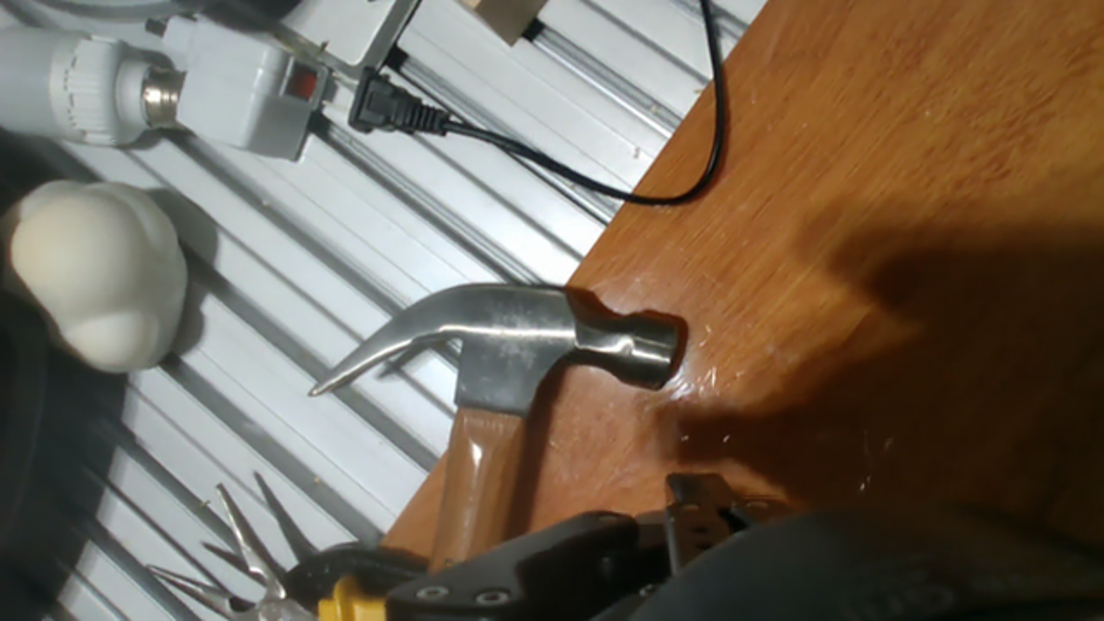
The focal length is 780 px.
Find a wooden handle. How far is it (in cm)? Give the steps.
Location: (489, 433)
Opposite edges: (445, 488), (511, 500)
Size in the image = √((511 - 445)² + (500 - 488)²) = 67 px
Actual size ≈ 2.6 cm
Distance = focal length × actual size / size in the image = 780 × 2.6 / 67 = 30.3 cm
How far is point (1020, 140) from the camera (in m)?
0.298
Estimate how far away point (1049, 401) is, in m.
0.295
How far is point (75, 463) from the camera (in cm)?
38.7
